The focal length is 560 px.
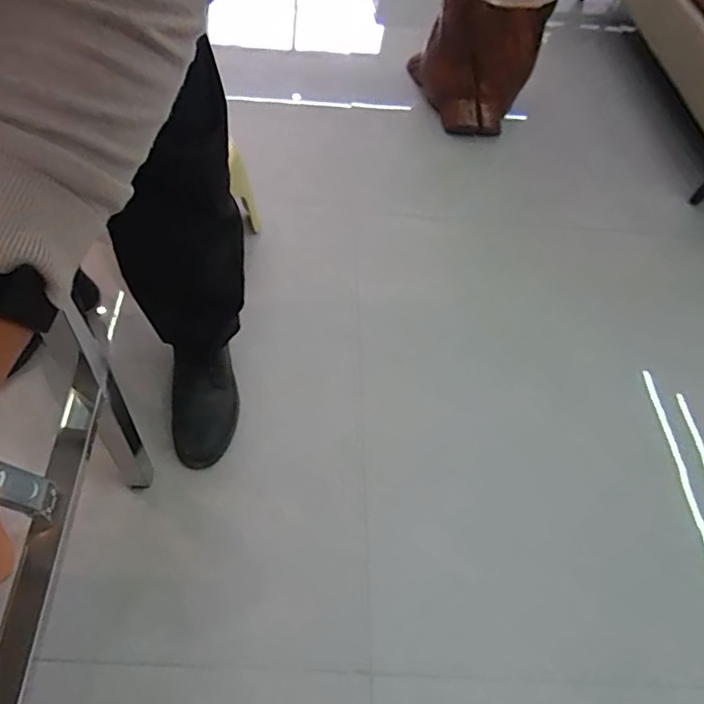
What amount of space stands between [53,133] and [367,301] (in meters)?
0.90

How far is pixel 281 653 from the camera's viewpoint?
2.324 feet

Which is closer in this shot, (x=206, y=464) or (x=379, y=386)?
(x=206, y=464)

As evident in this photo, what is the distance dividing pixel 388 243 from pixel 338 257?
0.424 feet

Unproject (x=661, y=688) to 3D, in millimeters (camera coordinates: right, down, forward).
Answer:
(375, 411, 745)

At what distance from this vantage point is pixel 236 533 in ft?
2.56

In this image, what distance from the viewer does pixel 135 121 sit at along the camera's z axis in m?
0.22

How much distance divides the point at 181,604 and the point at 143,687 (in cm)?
11.1

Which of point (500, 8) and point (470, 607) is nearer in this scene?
point (470, 607)

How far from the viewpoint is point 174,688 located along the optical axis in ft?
2.29

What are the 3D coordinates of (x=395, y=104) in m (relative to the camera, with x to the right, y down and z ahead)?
(0.129, -0.759, 1.689)

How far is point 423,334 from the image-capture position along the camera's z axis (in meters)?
1.07

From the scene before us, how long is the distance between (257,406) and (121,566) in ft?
0.97

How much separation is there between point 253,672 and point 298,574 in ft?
0.42

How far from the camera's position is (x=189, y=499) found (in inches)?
31.14

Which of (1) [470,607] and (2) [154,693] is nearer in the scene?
(2) [154,693]

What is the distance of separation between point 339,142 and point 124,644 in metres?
1.36

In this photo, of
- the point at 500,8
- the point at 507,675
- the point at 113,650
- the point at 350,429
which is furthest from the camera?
the point at 500,8

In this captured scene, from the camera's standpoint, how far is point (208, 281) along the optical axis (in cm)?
70.9

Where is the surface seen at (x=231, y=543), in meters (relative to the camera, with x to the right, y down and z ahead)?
(-0.169, 0.265, 0.773)

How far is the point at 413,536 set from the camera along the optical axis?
836 millimetres

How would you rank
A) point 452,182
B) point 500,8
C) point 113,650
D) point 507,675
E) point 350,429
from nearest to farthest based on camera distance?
point 113,650 < point 507,675 < point 350,429 < point 500,8 < point 452,182

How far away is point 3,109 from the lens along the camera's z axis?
0.20 meters
